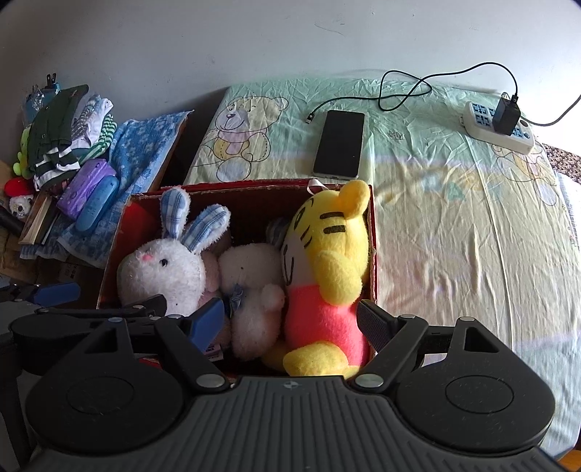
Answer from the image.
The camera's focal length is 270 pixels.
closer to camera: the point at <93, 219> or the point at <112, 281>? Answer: the point at <112, 281>
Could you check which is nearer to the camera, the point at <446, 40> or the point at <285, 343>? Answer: the point at <285, 343>
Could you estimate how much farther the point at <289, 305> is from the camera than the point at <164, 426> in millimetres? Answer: approx. 198 mm
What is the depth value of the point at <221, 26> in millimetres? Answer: approx. 448 mm
